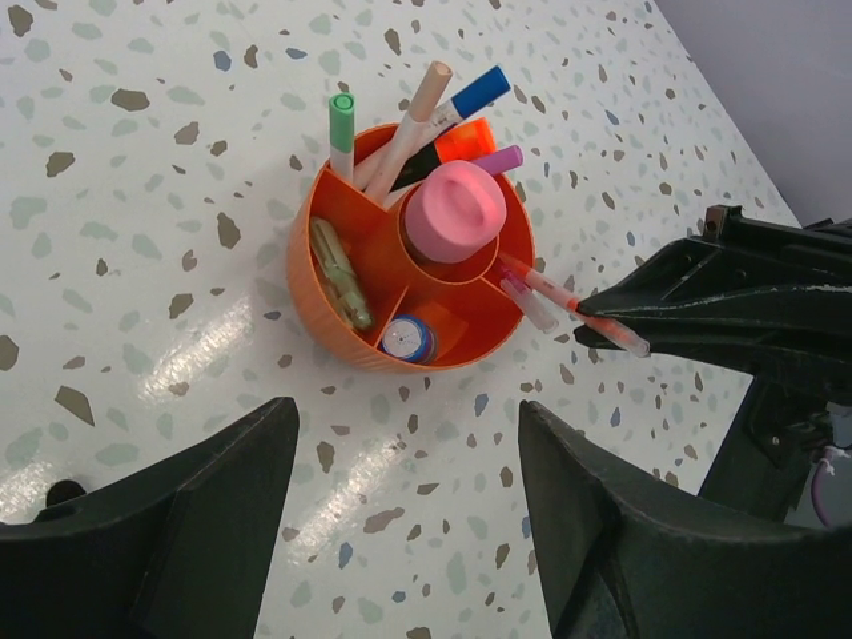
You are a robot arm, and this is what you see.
The pen at pixel (406, 136) or the organiser at pixel (406, 289): which one is nearer the fingertips?
organiser
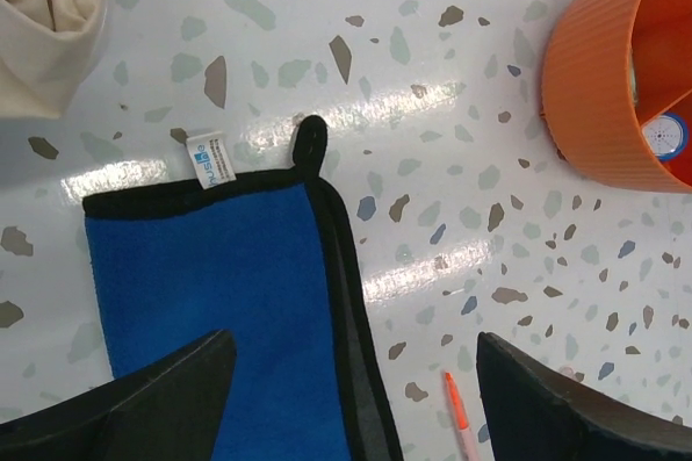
The round orange organiser at pixel (682, 34) or the orange pen at pixel (460, 415): which one is nearer the fingertips?
orange pen
